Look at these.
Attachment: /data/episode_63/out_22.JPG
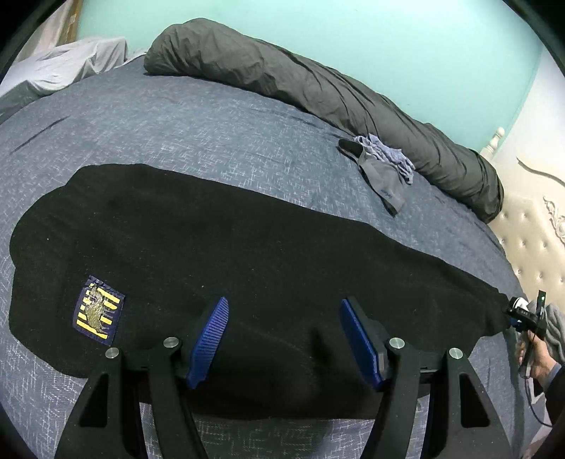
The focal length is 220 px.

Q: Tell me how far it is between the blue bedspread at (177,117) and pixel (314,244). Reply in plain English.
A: The distance is about 36.9cm.
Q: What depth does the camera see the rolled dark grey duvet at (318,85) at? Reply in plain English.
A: That's 59.1cm.
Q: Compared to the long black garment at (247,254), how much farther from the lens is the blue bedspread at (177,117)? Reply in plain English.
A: It's 16.9cm farther away.
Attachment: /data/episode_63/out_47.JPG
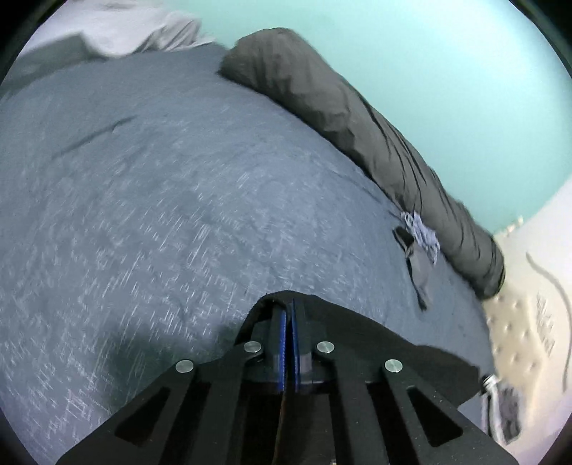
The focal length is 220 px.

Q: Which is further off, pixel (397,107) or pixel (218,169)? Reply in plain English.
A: Pixel (397,107), it's more distant.
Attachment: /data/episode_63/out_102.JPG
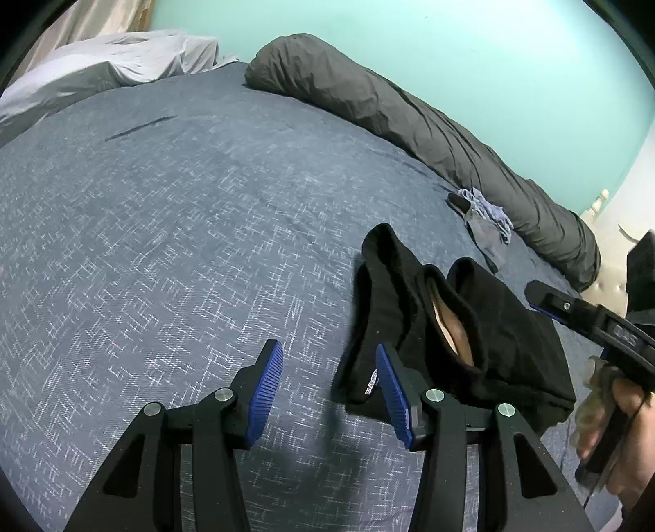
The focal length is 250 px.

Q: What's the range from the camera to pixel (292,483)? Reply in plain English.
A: I'd say 12.5cm.
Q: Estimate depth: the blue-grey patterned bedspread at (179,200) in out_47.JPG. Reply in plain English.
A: That's 21.1cm.
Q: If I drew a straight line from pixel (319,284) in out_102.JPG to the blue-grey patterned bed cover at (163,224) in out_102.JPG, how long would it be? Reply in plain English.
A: Roughly 16.3cm in a straight line.
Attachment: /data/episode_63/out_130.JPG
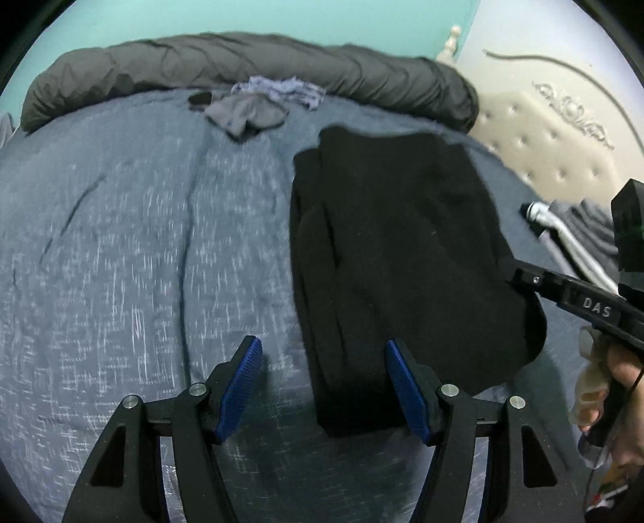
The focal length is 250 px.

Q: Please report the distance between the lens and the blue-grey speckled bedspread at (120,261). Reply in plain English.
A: That's 14.9cm.
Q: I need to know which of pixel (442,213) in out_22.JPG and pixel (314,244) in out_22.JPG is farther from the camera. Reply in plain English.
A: I think pixel (442,213) in out_22.JPG.
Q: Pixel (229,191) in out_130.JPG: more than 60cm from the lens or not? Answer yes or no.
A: no
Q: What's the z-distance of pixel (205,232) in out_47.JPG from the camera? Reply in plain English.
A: Roughly 21.0cm from the viewpoint.
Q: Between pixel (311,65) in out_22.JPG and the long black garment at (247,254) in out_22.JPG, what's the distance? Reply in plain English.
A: That's roughly 81.1cm.
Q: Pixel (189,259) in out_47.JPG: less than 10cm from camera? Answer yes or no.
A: no
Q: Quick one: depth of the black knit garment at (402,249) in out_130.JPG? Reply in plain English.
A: Depth: 15.0cm.
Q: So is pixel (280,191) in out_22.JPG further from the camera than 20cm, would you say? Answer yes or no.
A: yes
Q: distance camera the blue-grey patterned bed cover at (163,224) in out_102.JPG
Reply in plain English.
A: Somewhere near 19.8cm.
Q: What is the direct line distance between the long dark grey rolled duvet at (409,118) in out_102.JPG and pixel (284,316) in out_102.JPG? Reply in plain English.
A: Just about 77.4cm.
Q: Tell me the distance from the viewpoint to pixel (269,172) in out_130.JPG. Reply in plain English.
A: Somewhere near 27.6cm.
